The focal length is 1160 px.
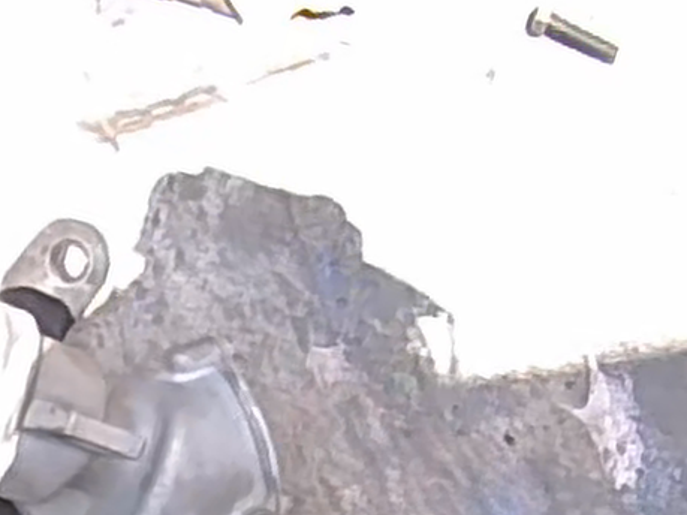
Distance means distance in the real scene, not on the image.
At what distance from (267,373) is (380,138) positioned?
0.13 metres

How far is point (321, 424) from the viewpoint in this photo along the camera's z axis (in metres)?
0.55

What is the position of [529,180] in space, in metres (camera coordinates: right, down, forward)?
(0.093, -0.039, 0.581)

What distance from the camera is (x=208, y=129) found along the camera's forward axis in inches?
23.64

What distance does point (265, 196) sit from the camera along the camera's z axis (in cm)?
58.8

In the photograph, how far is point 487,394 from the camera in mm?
546

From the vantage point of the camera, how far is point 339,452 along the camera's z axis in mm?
542

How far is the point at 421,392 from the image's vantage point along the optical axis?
0.55 meters

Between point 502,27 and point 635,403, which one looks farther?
point 502,27

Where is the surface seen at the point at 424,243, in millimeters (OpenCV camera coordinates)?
(40, -7, 575)

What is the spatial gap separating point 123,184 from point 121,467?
0.638ft

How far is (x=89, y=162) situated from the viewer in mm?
604

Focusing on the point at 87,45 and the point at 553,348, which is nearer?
the point at 553,348

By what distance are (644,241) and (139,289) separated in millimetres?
248

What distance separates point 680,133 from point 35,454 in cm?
35.1

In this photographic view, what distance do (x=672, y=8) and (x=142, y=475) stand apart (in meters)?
0.36

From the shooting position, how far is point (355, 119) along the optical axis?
59.0cm

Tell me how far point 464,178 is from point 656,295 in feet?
0.37

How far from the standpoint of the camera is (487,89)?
592 millimetres

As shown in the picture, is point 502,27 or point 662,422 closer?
point 662,422

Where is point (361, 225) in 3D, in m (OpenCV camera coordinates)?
(0.009, -0.016, 0.581)
